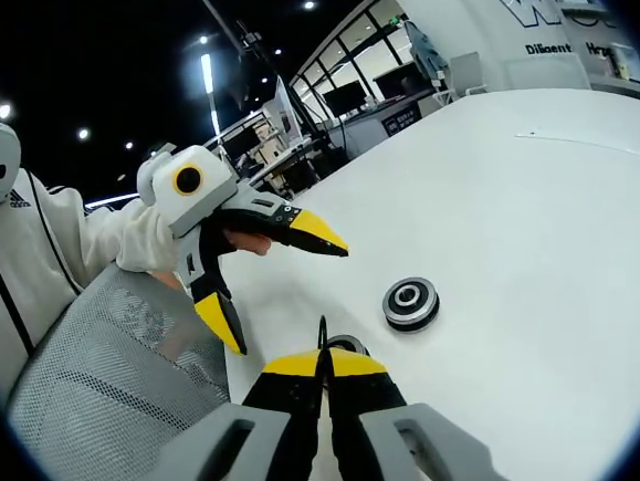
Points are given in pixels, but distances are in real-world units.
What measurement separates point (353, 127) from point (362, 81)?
247.2 cm

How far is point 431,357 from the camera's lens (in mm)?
127

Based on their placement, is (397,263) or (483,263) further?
(397,263)

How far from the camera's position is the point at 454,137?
1.351 feet

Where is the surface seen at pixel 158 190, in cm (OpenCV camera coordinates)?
(-13.5, -4.2, 15.9)

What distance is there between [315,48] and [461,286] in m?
5.21

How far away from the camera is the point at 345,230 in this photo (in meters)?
0.34

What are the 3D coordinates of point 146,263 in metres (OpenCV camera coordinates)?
(-0.243, 0.033, 0.262)

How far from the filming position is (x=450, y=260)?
0.18 m

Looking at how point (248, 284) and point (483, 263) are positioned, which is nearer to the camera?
point (483, 263)

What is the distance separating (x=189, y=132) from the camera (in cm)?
427.7

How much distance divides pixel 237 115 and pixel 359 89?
3.88 m

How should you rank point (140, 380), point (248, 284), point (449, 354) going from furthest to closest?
point (248, 284) → point (140, 380) → point (449, 354)

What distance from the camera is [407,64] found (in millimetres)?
2327

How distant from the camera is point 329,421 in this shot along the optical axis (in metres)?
0.12

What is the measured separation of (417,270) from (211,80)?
3.80 metres

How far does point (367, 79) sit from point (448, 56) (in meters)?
2.46

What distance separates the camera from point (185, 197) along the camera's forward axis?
174 millimetres

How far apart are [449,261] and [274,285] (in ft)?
0.72

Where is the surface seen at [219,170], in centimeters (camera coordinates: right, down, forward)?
(-8.9, -6.2, 18.8)

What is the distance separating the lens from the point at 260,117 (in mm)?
5300

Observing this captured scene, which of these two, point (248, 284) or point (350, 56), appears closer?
point (248, 284)

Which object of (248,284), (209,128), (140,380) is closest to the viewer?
(140,380)
